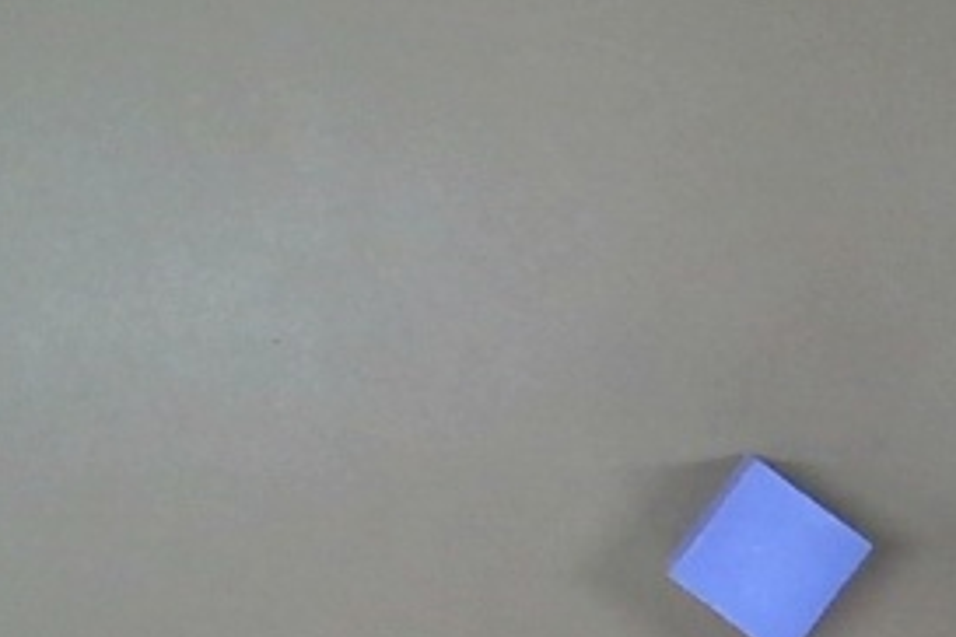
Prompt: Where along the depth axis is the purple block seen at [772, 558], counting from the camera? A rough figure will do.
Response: 22 inches

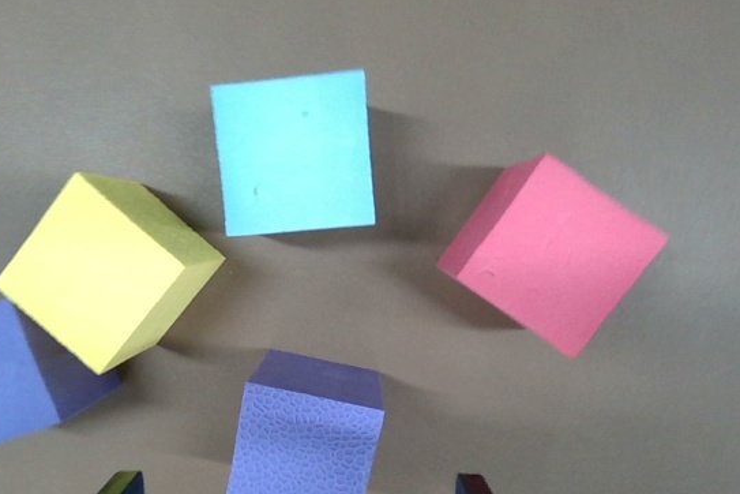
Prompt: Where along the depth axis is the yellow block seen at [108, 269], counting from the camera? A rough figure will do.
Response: 9 inches

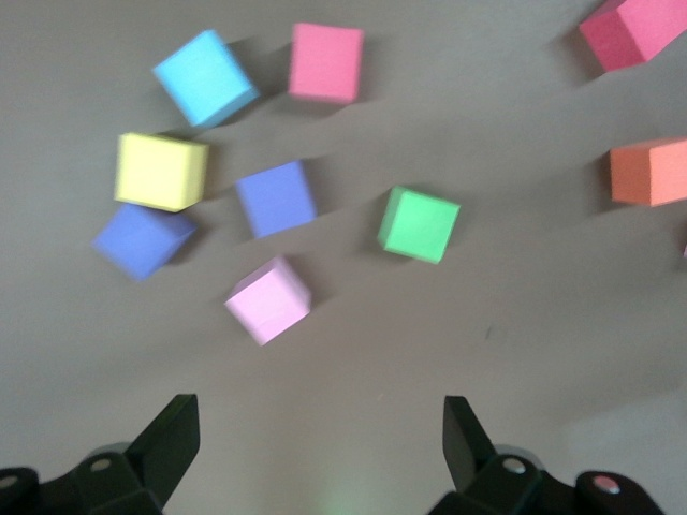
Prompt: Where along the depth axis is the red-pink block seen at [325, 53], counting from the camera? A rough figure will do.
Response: 15 inches

